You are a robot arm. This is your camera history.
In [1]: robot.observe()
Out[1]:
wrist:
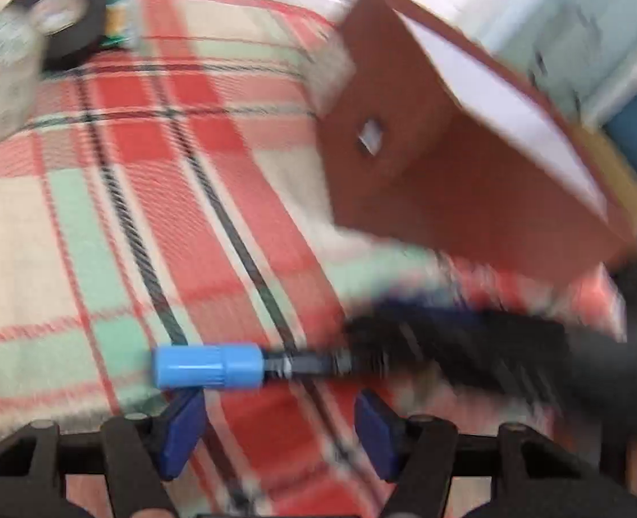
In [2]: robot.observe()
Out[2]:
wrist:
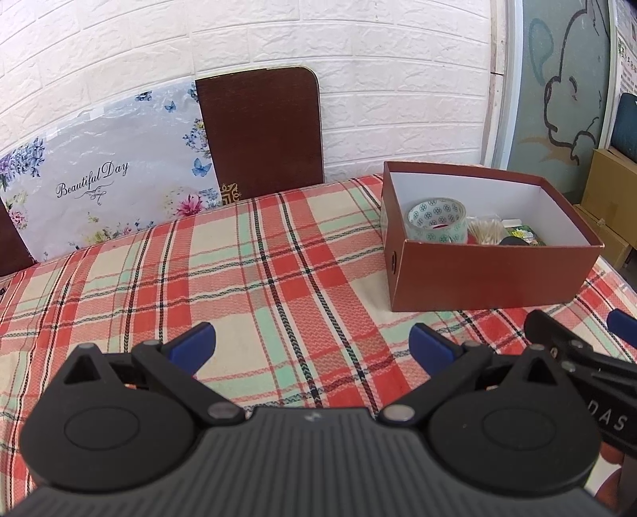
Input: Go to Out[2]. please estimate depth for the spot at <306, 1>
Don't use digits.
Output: Thirty-six centimetres
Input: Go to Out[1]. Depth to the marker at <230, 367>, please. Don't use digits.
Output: Fourteen centimetres
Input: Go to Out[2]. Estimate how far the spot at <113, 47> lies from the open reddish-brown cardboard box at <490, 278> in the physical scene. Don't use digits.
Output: Sixty-two centimetres
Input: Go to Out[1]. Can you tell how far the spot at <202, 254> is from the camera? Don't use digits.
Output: Eighteen centimetres
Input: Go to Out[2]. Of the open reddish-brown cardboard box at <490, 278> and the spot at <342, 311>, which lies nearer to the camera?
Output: The open reddish-brown cardboard box at <490, 278>
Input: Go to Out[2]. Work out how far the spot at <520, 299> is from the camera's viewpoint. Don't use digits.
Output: Twenty-eight centimetres
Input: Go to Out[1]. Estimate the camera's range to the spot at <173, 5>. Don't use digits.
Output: Twenty-nine centimetres
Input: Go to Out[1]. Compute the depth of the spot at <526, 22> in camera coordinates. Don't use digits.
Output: Sixty-seven centimetres
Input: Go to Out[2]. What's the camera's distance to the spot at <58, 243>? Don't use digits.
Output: Forty-four centimetres
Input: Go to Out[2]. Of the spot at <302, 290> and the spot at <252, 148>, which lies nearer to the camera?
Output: The spot at <302, 290>
